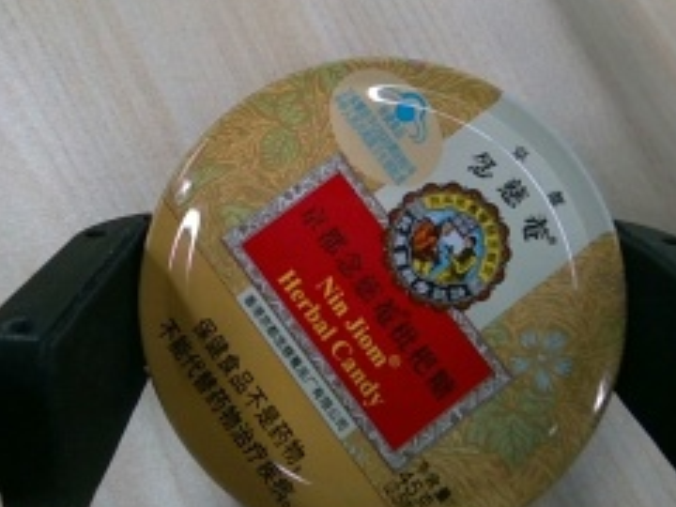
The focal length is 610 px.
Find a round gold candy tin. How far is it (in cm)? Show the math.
Position in the image: (384, 268)
Edge pixels: (142, 299), (623, 299)
Size in the image = 623 − 142 = 481 px
Physical size ≈ 5.8 cm
Depth = focal length × physical size / size in the image = 610 × 5.8 / 481 = 7.4 cm
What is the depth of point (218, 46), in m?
0.12
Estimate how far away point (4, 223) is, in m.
0.11
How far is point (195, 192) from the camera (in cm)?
7.5
